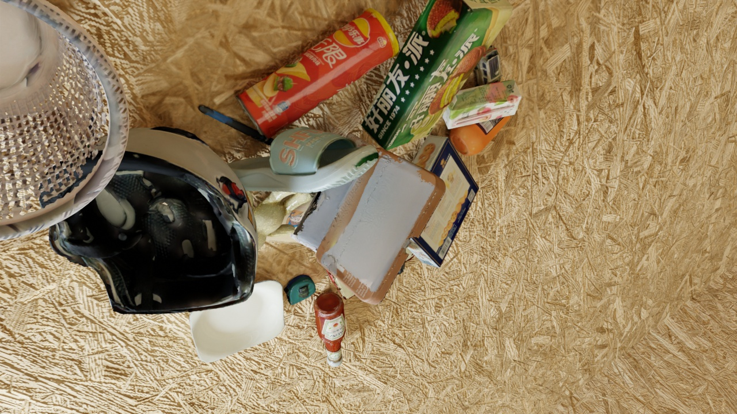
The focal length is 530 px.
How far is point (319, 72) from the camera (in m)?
0.659
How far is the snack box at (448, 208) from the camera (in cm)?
95.0
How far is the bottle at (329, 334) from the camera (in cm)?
107.8
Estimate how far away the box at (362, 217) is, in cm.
73.5
